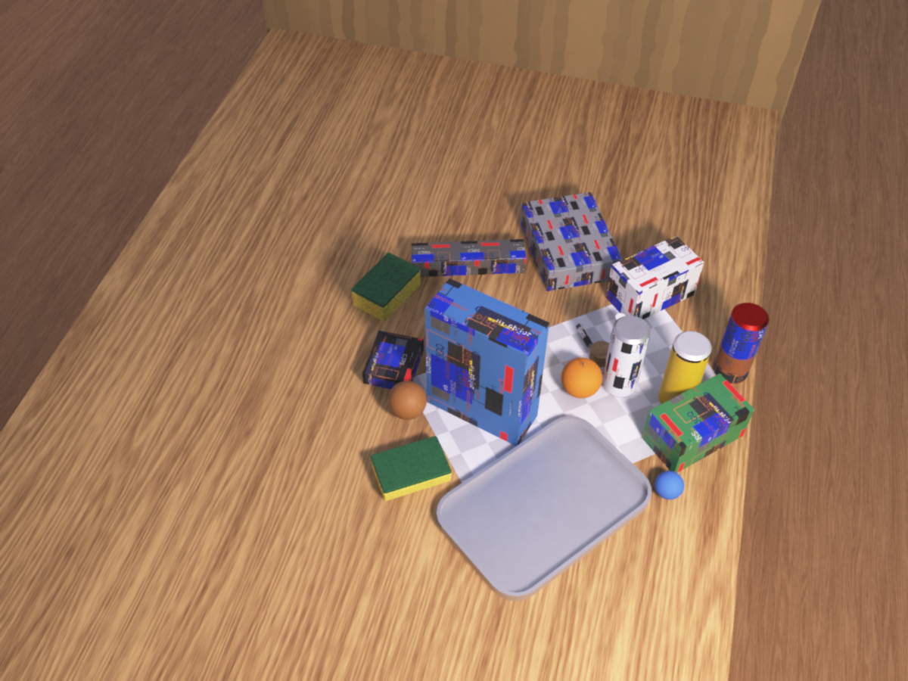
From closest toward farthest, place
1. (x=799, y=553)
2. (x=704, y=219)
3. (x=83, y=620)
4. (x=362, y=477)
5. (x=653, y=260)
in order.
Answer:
1. (x=83, y=620)
2. (x=362, y=477)
3. (x=653, y=260)
4. (x=704, y=219)
5. (x=799, y=553)

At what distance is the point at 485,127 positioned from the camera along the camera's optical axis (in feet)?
6.193

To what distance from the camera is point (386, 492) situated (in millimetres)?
1350

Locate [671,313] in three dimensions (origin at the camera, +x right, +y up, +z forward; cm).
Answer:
(35.1, 4.3, 159.3)

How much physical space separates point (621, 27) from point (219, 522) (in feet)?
3.889

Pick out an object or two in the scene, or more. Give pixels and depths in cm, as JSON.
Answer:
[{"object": "battery", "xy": [584, 335], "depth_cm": 154.8}, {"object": "box", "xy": [484, 360], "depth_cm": 132.0}]

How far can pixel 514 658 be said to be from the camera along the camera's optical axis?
122.9 centimetres

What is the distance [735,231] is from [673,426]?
19.57 inches

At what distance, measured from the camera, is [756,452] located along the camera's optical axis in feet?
7.025

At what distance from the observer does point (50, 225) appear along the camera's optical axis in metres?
2.567

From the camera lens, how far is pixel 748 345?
1.426 m

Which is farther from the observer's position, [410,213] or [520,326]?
[410,213]

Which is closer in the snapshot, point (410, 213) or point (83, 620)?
point (83, 620)

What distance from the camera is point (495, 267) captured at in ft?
5.352

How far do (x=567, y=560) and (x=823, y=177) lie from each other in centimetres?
180.5

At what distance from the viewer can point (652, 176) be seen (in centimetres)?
180.2

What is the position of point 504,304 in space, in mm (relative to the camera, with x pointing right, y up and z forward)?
(67, 48, 1314)

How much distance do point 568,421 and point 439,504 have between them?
0.776ft
